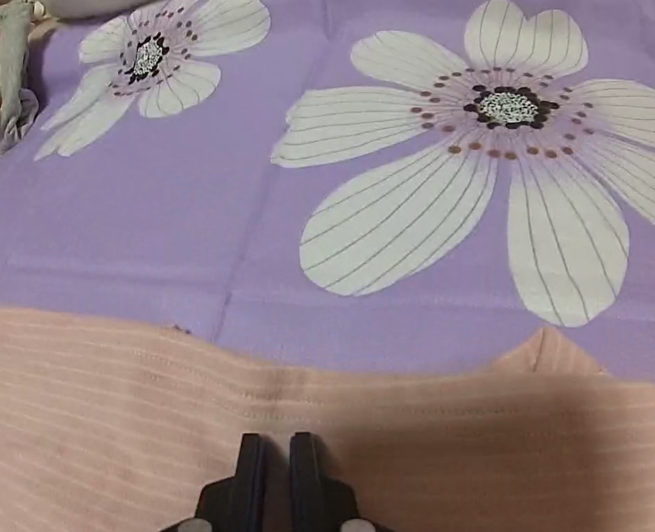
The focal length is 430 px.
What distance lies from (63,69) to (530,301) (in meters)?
0.474

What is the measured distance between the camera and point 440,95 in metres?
0.212

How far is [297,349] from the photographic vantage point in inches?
4.98

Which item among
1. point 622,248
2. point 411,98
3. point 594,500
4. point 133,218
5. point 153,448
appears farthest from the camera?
point 411,98

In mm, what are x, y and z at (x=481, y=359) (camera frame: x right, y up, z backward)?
(45, -25, -115)

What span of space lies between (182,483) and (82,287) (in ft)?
0.359

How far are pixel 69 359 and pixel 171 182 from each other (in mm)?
105

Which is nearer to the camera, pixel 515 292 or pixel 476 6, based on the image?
pixel 515 292

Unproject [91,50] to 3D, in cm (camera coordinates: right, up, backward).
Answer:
(-22.7, 23.3, -34.6)

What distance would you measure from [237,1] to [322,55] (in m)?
0.099

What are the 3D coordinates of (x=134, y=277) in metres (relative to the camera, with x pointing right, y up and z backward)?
(-0.079, -0.003, -0.164)

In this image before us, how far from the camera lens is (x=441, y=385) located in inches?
4.18

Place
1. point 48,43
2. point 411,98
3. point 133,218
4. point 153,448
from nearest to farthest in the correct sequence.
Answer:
point 153,448
point 133,218
point 411,98
point 48,43

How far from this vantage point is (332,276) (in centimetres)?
14.5

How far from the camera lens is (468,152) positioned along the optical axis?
0.579 ft

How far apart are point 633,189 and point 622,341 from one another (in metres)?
0.083

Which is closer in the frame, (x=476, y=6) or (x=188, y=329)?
(x=188, y=329)

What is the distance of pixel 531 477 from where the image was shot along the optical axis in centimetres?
8.7

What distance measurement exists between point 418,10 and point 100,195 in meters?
0.244

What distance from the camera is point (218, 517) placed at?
2.91 inches

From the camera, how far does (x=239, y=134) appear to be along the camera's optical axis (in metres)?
0.219

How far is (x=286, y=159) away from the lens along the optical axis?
0.194 metres

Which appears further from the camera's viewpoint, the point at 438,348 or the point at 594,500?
the point at 438,348
